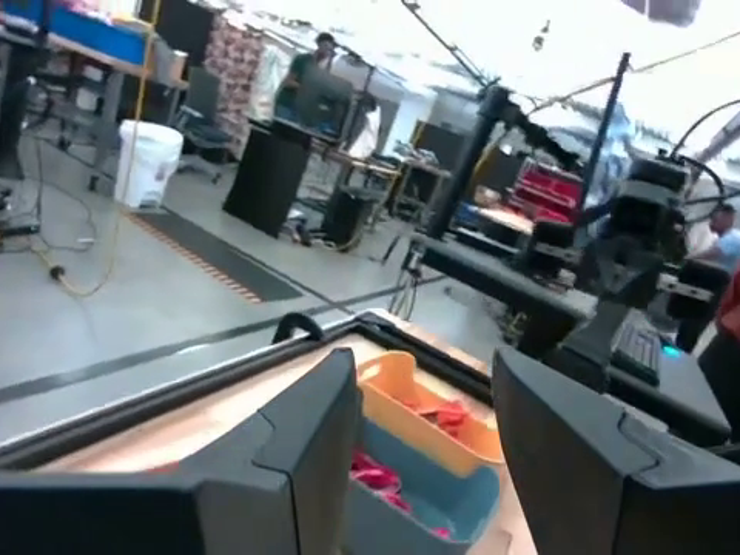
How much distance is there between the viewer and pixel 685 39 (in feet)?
12.569

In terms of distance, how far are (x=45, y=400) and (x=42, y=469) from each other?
5.244 feet

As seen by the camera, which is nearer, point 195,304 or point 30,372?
point 30,372

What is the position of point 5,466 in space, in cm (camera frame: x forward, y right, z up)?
(38.2, -27.8, -14.4)

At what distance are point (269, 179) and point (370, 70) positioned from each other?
5.037 ft

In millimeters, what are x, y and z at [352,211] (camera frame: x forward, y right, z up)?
(5050, -176, 658)

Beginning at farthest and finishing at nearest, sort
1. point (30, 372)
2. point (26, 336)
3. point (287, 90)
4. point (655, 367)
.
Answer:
point (287, 90), point (26, 336), point (30, 372), point (655, 367)

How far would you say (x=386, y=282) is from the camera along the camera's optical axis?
15.083 ft

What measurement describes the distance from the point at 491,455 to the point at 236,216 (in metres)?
4.534

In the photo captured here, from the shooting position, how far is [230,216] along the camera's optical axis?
15.794 ft

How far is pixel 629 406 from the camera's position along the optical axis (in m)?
1.055

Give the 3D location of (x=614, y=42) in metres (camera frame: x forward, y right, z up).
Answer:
(4.068, 2.021, 1.943)

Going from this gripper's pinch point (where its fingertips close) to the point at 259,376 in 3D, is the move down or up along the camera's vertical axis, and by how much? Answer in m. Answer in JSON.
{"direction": "down", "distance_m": 0.110}

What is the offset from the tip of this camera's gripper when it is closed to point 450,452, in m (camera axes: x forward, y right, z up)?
(0.406, 0.072, -0.162)

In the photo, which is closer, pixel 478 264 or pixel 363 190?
pixel 478 264

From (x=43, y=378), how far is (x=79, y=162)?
3.456 meters

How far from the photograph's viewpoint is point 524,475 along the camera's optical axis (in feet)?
0.284

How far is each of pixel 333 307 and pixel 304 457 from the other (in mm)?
3526

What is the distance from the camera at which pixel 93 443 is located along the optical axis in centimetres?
44.6

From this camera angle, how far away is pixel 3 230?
2.780 m

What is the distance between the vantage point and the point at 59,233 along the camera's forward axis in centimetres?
306.5

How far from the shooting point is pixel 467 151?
3.907 feet

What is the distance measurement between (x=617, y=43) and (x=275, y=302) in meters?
3.474

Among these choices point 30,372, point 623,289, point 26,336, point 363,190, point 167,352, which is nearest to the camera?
point 623,289

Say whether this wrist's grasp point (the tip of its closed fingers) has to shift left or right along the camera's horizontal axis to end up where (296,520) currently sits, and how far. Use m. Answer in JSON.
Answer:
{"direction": "left", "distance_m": 0.021}

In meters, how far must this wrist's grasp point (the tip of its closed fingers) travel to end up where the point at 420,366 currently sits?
0.768

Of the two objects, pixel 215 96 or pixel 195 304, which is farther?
pixel 215 96
